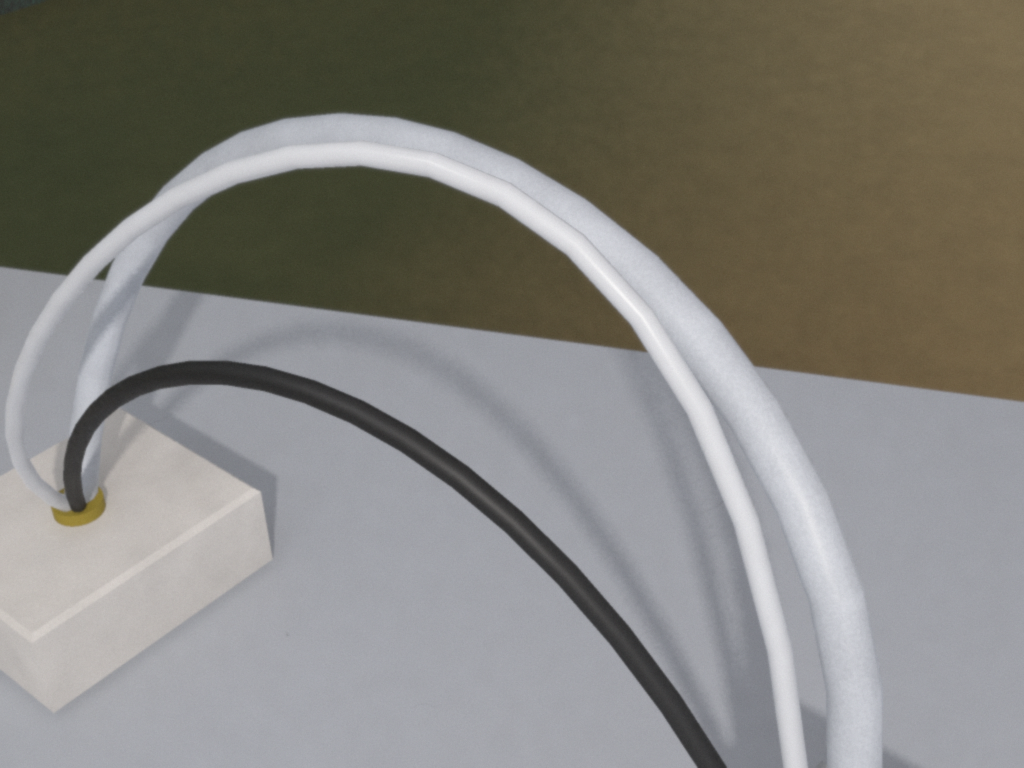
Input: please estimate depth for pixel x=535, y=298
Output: 222.7cm.
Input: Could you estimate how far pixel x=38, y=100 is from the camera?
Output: 290.4cm.
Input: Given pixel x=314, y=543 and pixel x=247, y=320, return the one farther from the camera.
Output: Pixel x=247, y=320.
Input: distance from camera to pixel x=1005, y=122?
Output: 266.5cm.
